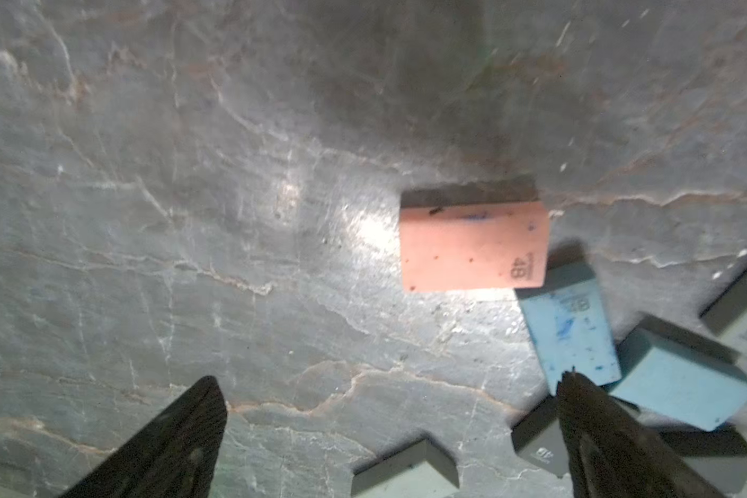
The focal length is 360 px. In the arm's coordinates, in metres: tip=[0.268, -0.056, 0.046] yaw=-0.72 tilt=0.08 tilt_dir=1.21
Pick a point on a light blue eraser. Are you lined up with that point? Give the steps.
Light blue eraser: at (569, 331)
Where the gripper would land: (394, 307)
Gap right in the picture ≈ 0.057 m
Gap up in the picture ≈ 0.001 m
Picture right, in the arm's axes = (cos(yaw), sin(yaw)) = (cos(-0.72), sin(-0.72)) = (0.752, -0.659)
Picture up, in the arm's axes = (-sin(yaw), cos(yaw)) = (0.659, 0.752)
Move = gap right × picture right + gap up × picture up = 0.057 × (0.752, -0.659) + 0.001 × (0.659, 0.752) = (0.044, -0.037) m
Goal = tip + move = (0.268, -0.056) + (0.044, -0.037) = (0.312, -0.093) m
Distance to move = √(0.044² + (-0.037)²) = 0.057 m
Lined up (within 0.02 m)? 0.057 ≥ 0.02, so no
